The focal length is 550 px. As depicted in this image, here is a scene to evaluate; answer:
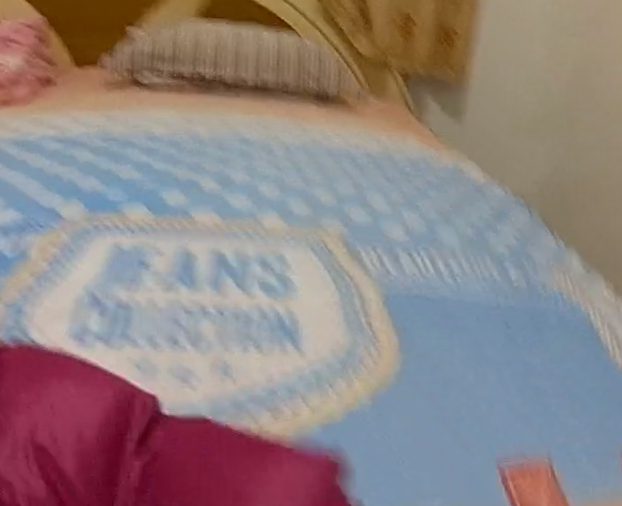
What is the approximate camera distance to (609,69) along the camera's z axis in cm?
155.3

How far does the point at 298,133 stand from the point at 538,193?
4.430ft

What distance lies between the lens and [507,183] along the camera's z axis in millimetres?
1975

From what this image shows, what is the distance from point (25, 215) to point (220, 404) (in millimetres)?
355

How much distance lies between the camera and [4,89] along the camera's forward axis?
1.099m

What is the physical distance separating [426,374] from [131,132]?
69.7 cm

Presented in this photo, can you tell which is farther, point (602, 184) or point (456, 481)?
point (602, 184)

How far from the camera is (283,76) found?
133.3 cm

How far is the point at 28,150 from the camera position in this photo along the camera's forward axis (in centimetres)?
76.4

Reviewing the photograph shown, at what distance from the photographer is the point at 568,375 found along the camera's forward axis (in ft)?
1.447

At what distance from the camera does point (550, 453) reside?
34.5 cm

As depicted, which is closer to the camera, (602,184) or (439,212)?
(439,212)

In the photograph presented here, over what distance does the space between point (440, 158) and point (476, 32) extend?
3.088ft

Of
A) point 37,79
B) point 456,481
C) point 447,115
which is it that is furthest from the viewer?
point 447,115

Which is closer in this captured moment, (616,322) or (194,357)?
(194,357)

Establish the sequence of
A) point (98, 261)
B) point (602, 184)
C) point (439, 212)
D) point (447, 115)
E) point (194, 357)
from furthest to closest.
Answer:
point (447, 115), point (602, 184), point (439, 212), point (98, 261), point (194, 357)

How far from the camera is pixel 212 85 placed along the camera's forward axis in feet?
4.294

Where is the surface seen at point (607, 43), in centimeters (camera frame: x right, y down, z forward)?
(98.9, -77.3, 154.9)

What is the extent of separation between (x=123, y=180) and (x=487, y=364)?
0.482 m

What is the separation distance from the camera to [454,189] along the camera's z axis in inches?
34.55

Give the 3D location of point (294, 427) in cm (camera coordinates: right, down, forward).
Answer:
(-1.0, 10.8, 32.6)

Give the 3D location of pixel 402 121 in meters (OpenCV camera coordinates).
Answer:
(0.238, -0.350, 1.382)

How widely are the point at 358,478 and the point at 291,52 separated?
1.245m
